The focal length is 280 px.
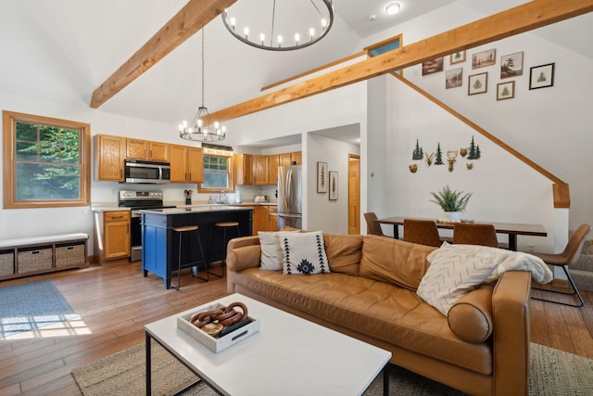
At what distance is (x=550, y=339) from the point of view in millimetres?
2314

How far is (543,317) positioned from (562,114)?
3.42m

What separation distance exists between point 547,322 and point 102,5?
5942mm

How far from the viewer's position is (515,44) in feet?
15.4

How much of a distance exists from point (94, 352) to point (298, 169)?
4.19 metres

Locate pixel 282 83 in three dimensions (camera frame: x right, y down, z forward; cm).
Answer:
(-31, -250, 603)

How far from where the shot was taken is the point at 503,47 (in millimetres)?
4824

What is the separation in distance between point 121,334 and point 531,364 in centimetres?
321

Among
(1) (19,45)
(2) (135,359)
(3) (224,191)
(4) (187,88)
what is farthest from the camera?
(3) (224,191)

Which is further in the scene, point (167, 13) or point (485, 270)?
point (167, 13)

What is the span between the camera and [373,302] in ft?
6.20

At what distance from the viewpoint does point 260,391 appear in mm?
1055

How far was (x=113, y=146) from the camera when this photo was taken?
4.90 meters

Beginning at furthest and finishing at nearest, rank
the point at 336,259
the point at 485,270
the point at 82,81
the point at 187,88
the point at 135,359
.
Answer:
1. the point at 187,88
2. the point at 82,81
3. the point at 336,259
4. the point at 135,359
5. the point at 485,270

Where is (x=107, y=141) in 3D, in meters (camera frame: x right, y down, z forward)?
(-3.29, -0.99, 4.84)

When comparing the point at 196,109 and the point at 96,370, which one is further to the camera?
the point at 196,109

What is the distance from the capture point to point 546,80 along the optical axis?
443 centimetres

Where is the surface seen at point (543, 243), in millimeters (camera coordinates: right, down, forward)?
(3455, 635, 3881)

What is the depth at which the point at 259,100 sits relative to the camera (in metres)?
4.97

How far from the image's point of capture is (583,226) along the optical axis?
3029mm

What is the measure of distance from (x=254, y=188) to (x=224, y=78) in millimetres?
3009

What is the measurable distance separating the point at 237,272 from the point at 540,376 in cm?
240

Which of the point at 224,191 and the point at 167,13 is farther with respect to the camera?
the point at 224,191
